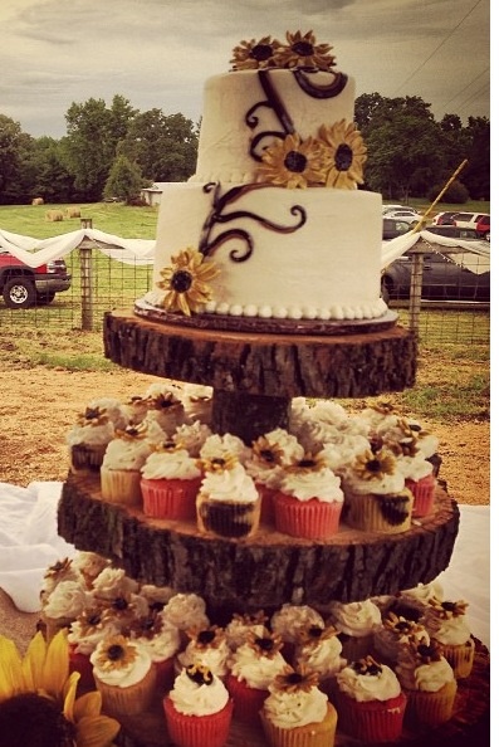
The segment joining the cupcake tier located at (258, 553) and the red cupcake liner located at (371, 717) has a length of 0.24 m.
The distance between the lens and the sunflower cake topper located at (187, 282) is 1.27 m.
The actual distance between the cupcake located at (272, 465) and the sunflower cake topper located at (187, 282) is close to 0.21 m.
The real-world distance between the white fondant cake located at (272, 200) and the spot at (434, 629) is approximately 0.55 m.
The cupcake tier located at (258, 553) lies at roughly 1.24 m from the camera.
By my estimate, the cupcake located at (272, 465) is 1.34 m from the camera.
The depth at the white fondant cake is 1.27 m.
From the viewpoint of this photo, the red cupcake liner located at (371, 717) is 1.35 m away.
